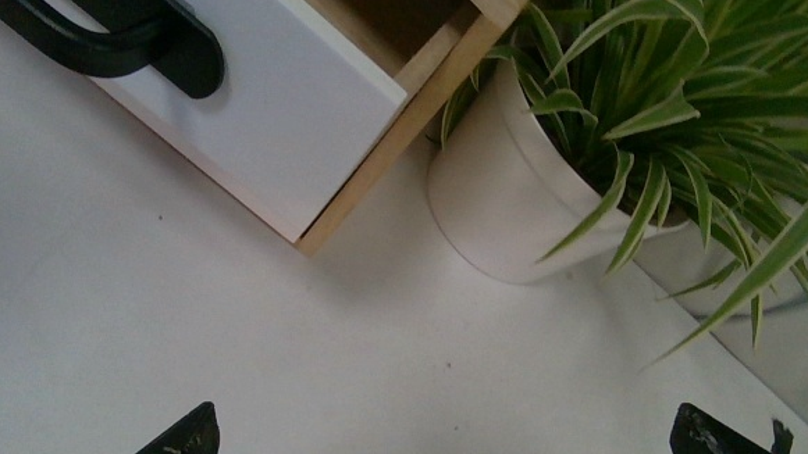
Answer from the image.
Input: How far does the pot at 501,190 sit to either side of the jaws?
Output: Roughly 67 millimeters right.
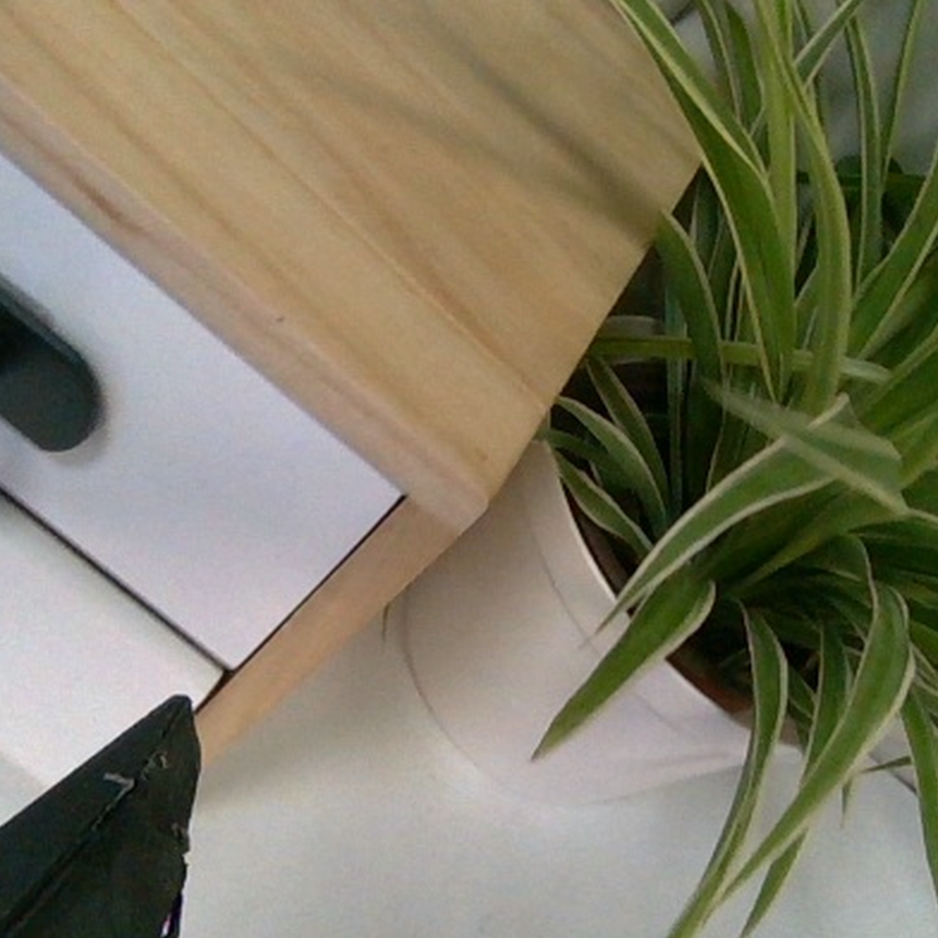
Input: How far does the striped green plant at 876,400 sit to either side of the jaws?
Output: Roughly 96 millimeters right.
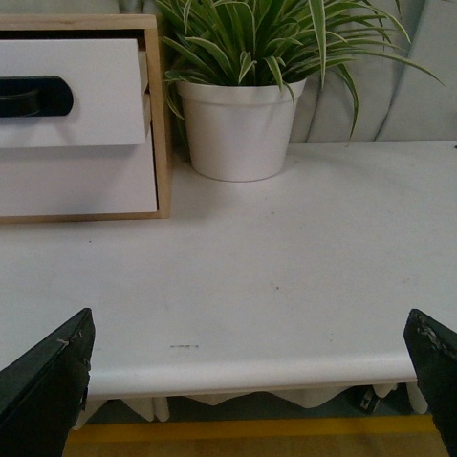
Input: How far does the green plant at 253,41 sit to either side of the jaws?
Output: Roughly 42 millimeters right.
